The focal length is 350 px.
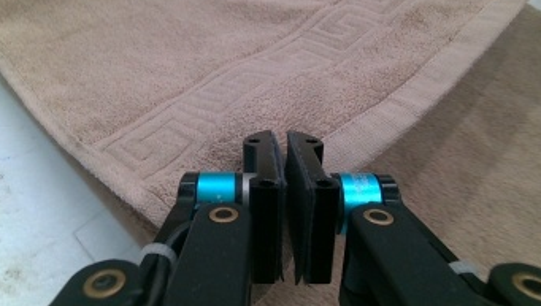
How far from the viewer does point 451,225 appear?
177 millimetres

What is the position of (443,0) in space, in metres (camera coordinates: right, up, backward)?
(0.118, 0.104, -0.240)

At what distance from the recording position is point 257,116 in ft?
0.58

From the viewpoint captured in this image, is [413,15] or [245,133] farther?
[413,15]

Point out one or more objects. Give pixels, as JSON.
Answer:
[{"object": "key-pattern band", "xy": [291, 56]}]

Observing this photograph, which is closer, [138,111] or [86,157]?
[86,157]

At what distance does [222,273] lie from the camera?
5.6cm

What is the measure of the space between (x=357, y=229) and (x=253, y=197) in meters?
0.03

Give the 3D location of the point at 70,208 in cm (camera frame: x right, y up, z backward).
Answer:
(-9.6, -2.7, -15.9)

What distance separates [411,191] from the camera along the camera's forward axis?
0.19 meters

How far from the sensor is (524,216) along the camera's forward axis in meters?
0.18

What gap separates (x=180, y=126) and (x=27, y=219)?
8.3 centimetres

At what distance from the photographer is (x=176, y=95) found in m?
0.19

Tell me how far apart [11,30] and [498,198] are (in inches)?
11.75

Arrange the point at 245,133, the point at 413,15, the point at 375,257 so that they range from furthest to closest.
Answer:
the point at 413,15 → the point at 245,133 → the point at 375,257

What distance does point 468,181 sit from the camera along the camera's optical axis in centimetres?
19.4

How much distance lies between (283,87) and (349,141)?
0.05 metres

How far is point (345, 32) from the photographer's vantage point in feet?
0.74
